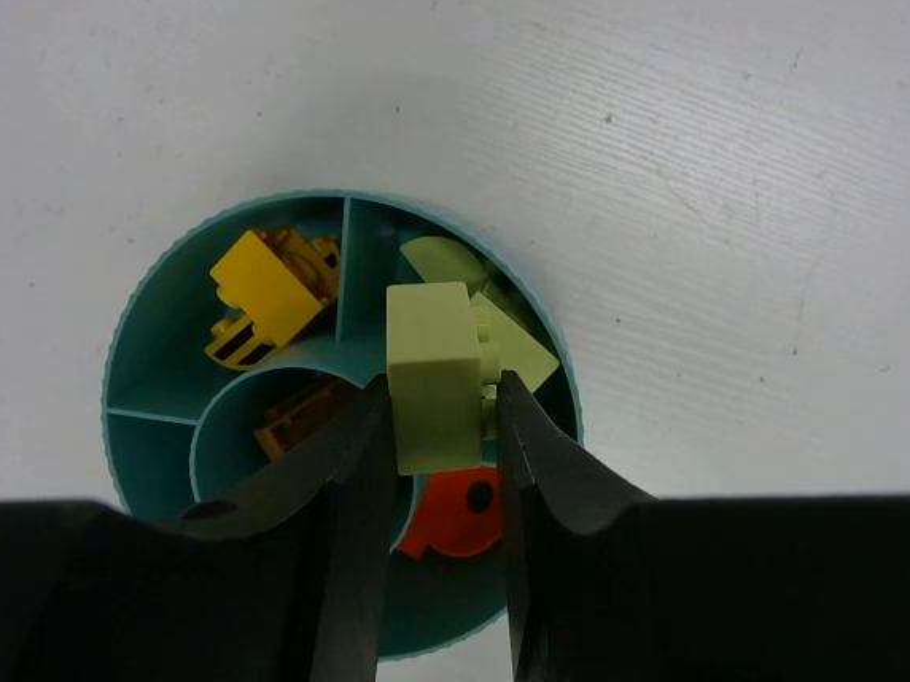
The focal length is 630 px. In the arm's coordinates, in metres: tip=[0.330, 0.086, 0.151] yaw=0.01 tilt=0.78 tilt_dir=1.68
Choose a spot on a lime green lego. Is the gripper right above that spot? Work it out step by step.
Lime green lego: pixel (433, 372)
Where the gripper would land: (449, 386)
Gap right in the image ≈ -0.001 m
Gap up in the image ≈ 0.006 m
Image right, in the arm's axes = (cos(yaw), sin(yaw)) = (cos(0.01), sin(0.01)) = (1.000, 0.010)
Image up, in the arm's axes = (-sin(yaw), cos(yaw)) = (-0.010, 1.000)
Move = gap right × image right + gap up × image up = -0.001 × (1.000, 0.010) + 0.006 × (-0.010, 1.000) = (-0.001, 0.006) m
Target = tip + move = (0.330, 0.086) + (-0.001, 0.006) = (0.329, 0.092) m
Distance to move = √((-0.001)² + 0.006²) = 0.006 m
Lined up (within 0.02 m)? 0.006 < 0.02, so yes
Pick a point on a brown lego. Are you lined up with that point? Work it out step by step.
Brown lego: pixel (295, 417)
Where the gripper would land: (449, 386)
Gap right in the image ≈ -0.050 m
Gap up in the image ≈ -0.016 m
Image right, in the arm's axes = (cos(yaw), sin(yaw)) = (cos(0.01), sin(0.01)) = (1.000, 0.010)
Image up, in the arm's axes = (-sin(yaw), cos(yaw)) = (-0.010, 1.000)
Move = gap right × image right + gap up × image up = -0.050 × (1.000, 0.010) + (-0.016) × (-0.010, 1.000) = (-0.050, -0.017) m
Target = tip + move = (0.330, 0.086) + (-0.050, -0.017) = (0.280, 0.069) m
Distance to move = √((-0.050)² + (-0.017)²) = 0.053 m
Lined up (within 0.02 m)? 0.053 ≥ 0.02, so no
